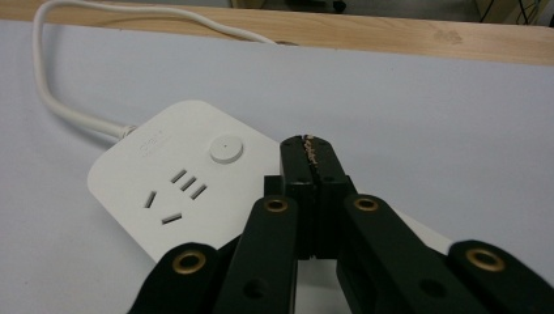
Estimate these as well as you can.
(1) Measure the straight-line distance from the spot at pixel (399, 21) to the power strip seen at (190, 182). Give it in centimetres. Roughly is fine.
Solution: 27 cm.
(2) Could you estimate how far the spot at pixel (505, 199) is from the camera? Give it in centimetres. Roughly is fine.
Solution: 14 cm.
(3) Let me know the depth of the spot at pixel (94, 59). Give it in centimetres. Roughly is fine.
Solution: 24 cm.
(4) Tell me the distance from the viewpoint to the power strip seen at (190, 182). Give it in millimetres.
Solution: 115 mm.
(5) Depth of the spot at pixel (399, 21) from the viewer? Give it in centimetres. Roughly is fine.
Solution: 28 cm.
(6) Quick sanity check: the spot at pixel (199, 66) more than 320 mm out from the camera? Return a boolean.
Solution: False
